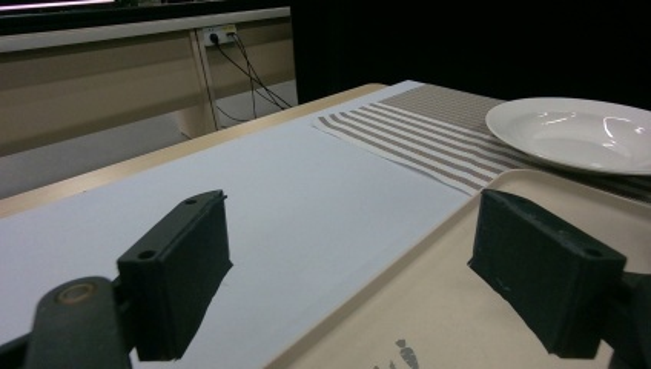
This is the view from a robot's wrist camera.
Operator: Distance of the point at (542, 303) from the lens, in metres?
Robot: Approx. 0.073m.
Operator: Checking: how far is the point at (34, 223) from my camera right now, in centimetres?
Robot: Approx. 33.1cm.
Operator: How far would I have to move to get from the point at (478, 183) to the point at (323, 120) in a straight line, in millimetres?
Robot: Approx. 262mm.
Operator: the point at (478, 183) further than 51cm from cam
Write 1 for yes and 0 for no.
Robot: 0
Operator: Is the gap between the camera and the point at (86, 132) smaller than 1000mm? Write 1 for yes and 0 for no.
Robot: 0
